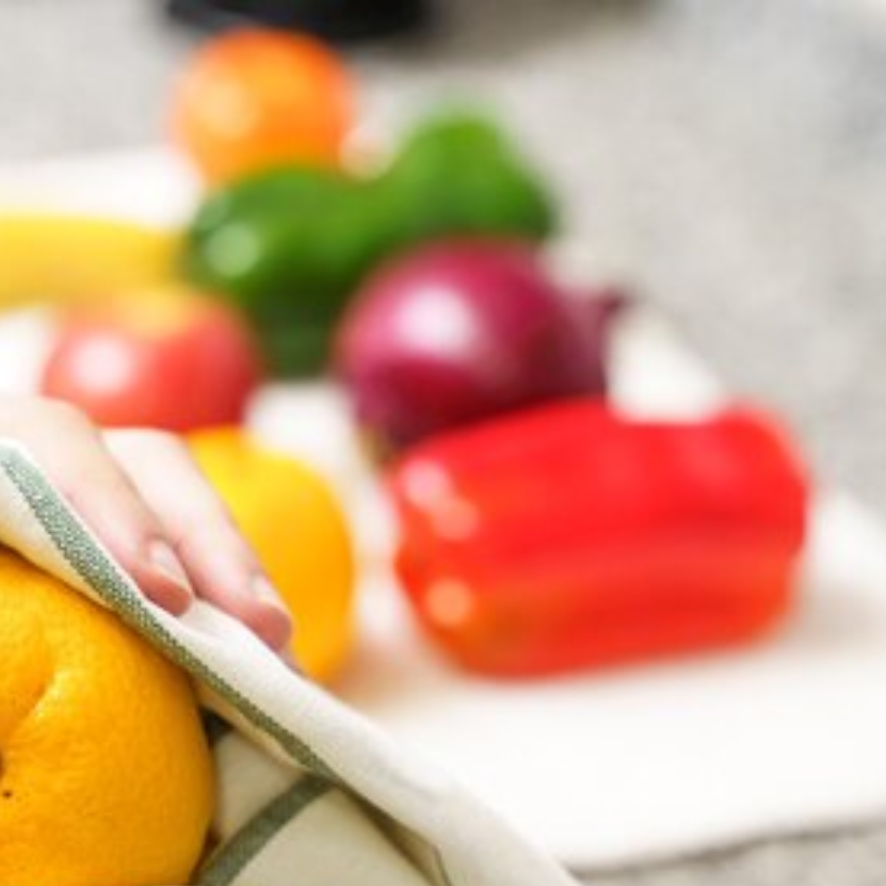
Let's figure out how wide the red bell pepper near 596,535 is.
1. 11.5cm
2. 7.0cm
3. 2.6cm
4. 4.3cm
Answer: 2
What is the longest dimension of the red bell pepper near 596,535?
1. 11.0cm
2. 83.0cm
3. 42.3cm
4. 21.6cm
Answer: 1
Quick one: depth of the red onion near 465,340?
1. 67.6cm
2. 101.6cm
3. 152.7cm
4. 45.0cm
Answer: 2
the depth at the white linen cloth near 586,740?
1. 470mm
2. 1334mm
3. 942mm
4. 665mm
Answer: 3
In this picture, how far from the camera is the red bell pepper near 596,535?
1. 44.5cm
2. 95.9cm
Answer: 2
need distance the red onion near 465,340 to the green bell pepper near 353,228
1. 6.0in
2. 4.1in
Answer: 2
